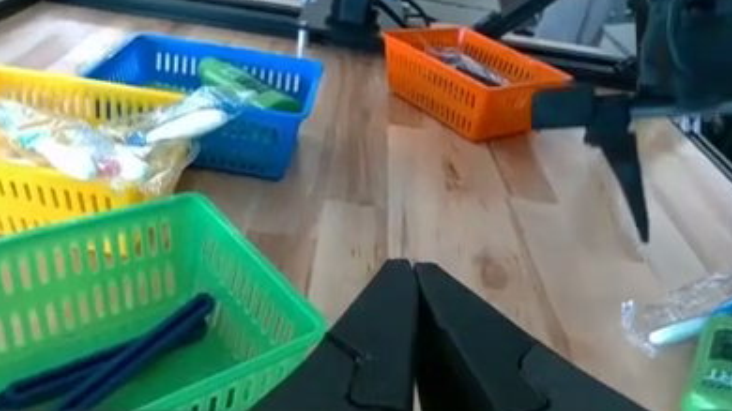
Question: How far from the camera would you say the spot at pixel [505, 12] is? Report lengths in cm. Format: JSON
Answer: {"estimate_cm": 69.3}

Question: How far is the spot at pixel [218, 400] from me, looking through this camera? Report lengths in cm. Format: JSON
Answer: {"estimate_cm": 20.4}

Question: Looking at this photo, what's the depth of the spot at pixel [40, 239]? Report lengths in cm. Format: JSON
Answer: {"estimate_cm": 25.1}

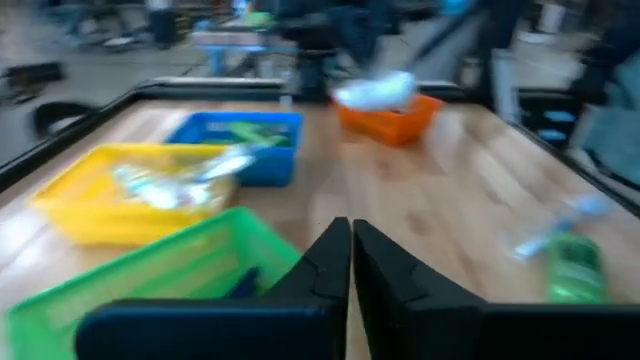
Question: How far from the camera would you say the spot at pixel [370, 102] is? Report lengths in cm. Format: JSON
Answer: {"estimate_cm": 32.6}

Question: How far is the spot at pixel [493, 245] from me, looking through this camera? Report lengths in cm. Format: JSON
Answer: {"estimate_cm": 31.6}

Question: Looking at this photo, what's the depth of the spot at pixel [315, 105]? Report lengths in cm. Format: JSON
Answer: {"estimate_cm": 66.6}

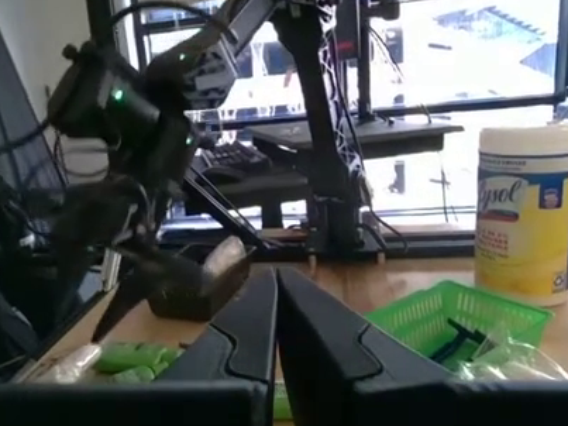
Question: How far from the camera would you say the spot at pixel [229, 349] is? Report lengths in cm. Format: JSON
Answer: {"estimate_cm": 6.6}

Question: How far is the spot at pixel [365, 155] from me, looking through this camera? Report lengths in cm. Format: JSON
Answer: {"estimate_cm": 116.3}

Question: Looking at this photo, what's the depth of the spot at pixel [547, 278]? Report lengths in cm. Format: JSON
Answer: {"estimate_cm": 56.0}

